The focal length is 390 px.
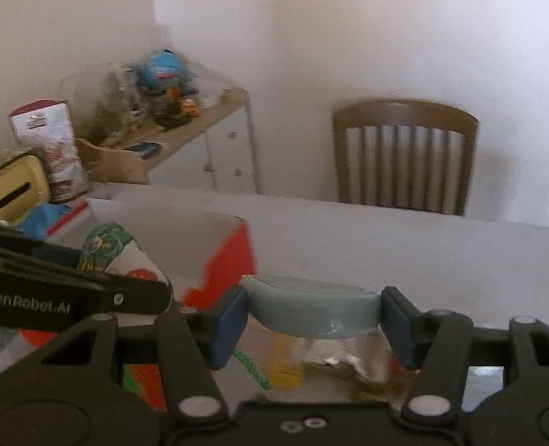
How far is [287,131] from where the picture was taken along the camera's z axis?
1.339 metres

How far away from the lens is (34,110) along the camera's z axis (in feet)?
2.307

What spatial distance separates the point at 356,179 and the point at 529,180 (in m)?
0.614

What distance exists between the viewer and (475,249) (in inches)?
20.07

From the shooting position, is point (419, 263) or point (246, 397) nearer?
point (246, 397)

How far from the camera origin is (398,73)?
1.105 meters

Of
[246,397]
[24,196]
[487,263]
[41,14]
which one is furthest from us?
[41,14]

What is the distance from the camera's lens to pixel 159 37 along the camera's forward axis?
128.5 centimetres

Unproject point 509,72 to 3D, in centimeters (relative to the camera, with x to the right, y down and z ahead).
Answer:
(71.2, -46.0, 97.0)

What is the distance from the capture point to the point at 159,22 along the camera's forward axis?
49.90 inches

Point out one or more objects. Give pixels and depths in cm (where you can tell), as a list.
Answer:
- clear container (314, 304)
- yellow tissue box (13, 189): 66.9 cm

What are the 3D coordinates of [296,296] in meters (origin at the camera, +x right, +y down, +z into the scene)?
(0.007, 0.023, 0.122)

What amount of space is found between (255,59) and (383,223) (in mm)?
878

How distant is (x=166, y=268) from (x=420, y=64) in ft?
3.168

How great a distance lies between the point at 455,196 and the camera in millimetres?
1145

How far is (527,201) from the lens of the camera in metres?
1.156

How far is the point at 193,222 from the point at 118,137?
0.677 m

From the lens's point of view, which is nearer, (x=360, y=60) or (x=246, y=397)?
(x=246, y=397)
